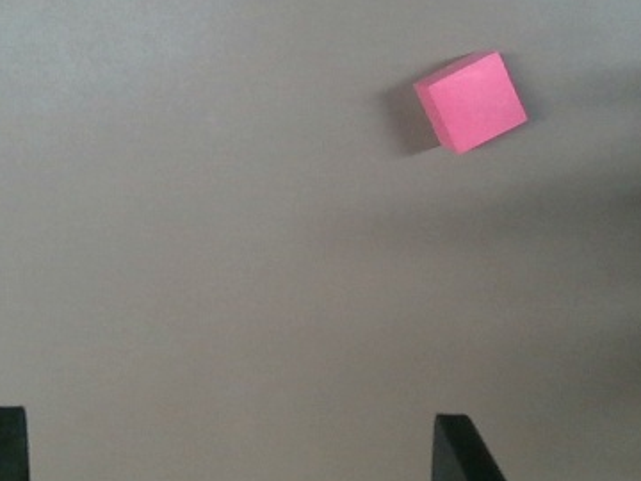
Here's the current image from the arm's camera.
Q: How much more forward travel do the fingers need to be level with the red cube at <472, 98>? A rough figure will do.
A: 37 centimetres
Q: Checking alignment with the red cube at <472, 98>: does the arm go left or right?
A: right
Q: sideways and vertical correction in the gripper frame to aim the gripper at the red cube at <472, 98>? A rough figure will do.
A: right 16 centimetres / up 10 centimetres
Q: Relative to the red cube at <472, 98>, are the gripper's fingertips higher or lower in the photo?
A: lower
